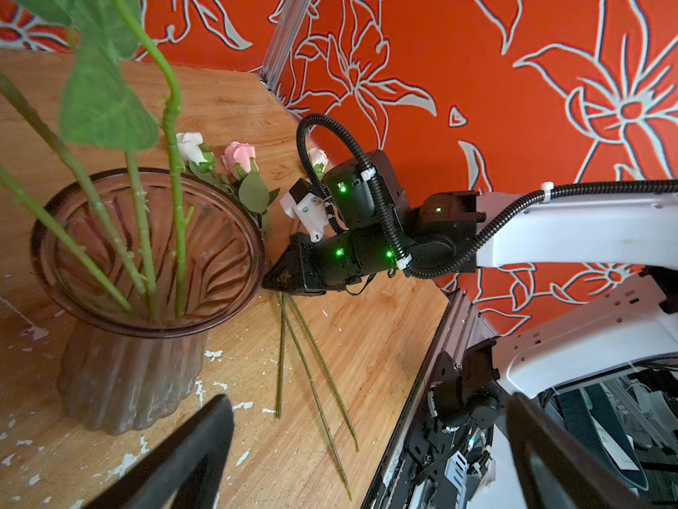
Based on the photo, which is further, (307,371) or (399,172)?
(399,172)

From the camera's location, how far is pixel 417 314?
56.9cm

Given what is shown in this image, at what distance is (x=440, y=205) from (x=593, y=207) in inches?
5.08

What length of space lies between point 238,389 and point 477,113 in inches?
23.71

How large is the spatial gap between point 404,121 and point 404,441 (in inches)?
22.97

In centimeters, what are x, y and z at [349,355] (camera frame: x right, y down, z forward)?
(1.9, 14.2, 43.6)

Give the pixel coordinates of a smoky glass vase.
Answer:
(130, 378)

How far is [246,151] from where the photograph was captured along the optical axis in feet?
1.512

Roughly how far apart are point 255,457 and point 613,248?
390 mm

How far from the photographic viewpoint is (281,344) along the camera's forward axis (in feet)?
1.283

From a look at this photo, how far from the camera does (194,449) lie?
8.1 centimetres

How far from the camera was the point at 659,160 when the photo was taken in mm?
416

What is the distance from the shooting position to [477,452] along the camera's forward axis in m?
0.460

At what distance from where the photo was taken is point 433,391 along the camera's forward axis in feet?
1.508

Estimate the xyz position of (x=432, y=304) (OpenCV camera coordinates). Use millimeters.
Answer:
(209, 102, 609)

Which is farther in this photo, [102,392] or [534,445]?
[102,392]

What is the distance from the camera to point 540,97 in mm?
476

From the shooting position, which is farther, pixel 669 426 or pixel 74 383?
pixel 669 426
